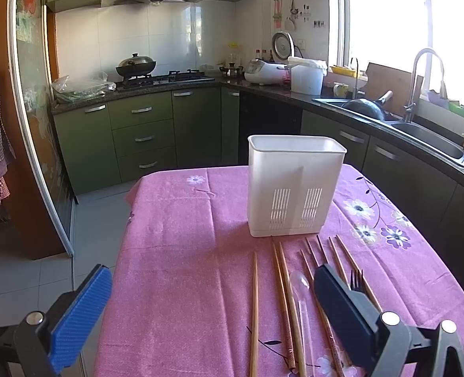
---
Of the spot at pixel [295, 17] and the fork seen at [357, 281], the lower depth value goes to the fork seen at [357, 281].
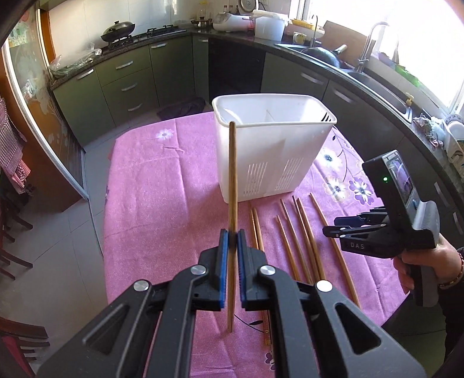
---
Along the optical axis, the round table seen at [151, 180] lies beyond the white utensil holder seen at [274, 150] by 4.4 inches.
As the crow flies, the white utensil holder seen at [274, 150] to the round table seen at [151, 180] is 9.1 inches.
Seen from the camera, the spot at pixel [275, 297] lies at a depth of 2.4 inches.
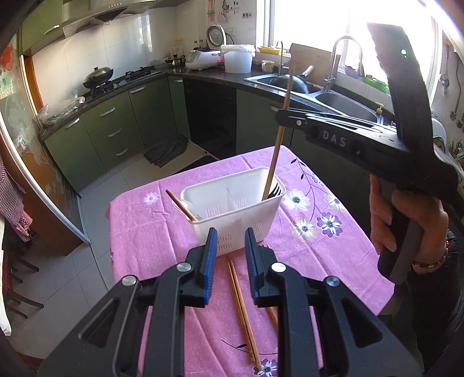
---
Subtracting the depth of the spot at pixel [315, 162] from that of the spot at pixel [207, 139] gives 26.8 inches.
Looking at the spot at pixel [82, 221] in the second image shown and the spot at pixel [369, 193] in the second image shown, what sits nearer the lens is the spot at pixel [369, 193] in the second image shown.
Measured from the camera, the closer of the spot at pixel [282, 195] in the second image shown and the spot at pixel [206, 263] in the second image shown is the spot at pixel [206, 263] in the second image shown.
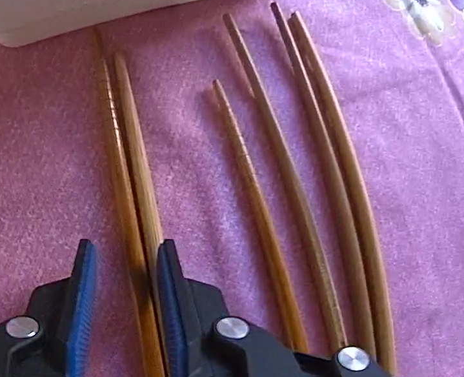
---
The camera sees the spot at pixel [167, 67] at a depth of 5.8 inches.
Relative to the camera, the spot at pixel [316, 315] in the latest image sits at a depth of 6.0 inches.
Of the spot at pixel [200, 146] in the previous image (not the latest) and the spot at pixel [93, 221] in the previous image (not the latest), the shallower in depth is the spot at pixel [93, 221] in the previous image (not the latest).
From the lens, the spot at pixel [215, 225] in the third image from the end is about 10.8 inches away.
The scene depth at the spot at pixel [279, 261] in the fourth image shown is 5.8 inches.
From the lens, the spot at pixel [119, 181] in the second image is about 12.2 inches away.
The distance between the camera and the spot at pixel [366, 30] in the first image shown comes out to 49.1 inches.
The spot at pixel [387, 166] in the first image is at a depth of 31.6 inches.
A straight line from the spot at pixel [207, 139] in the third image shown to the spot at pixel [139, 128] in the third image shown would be 27.1 inches long.
